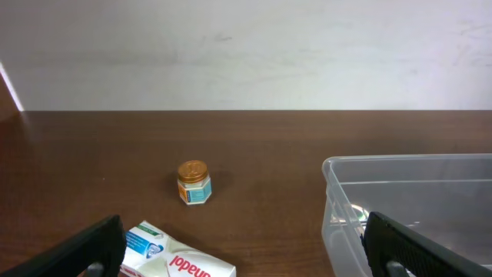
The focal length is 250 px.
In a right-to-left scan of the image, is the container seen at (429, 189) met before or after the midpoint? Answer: before
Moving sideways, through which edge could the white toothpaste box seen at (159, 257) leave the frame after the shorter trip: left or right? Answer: left
